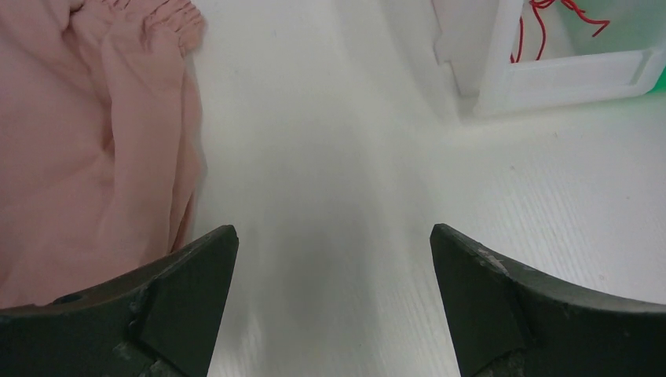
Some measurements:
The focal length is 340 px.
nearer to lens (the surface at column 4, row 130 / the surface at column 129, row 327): the surface at column 129, row 327
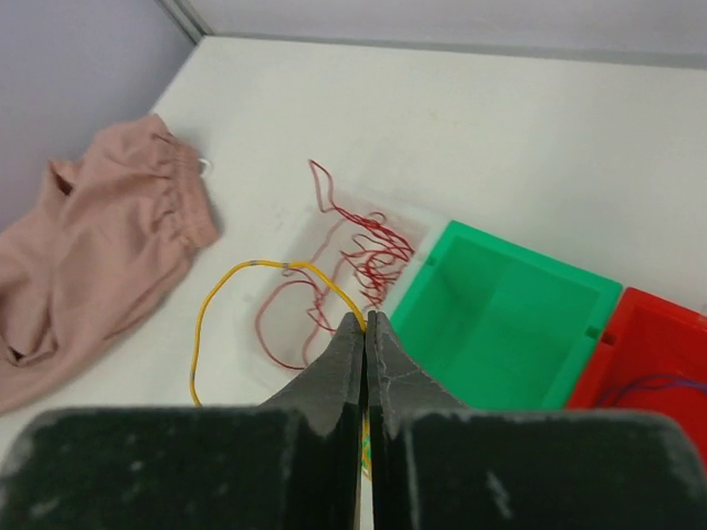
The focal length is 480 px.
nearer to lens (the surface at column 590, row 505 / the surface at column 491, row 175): the surface at column 590, row 505
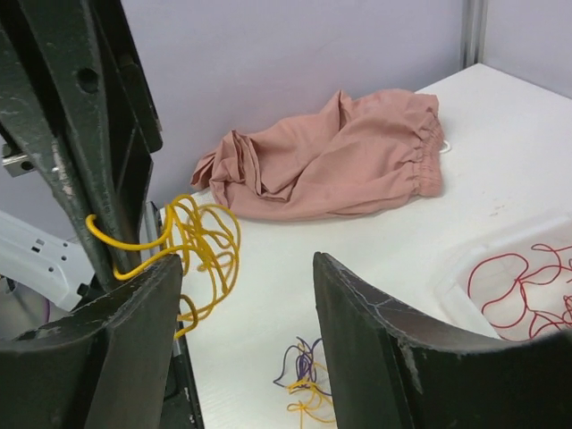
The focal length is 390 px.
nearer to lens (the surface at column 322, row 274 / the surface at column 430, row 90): the surface at column 322, row 274
